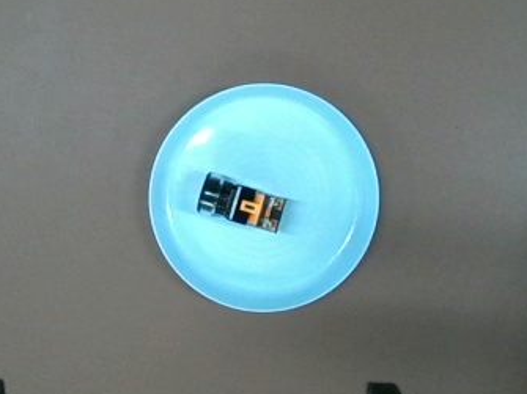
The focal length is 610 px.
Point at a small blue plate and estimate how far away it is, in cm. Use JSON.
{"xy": [266, 272], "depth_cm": 51.0}
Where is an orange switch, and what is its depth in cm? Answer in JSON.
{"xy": [247, 206], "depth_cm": 47.4}
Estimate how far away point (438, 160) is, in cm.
50.4
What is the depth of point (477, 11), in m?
0.496
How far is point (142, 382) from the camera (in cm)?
52.2
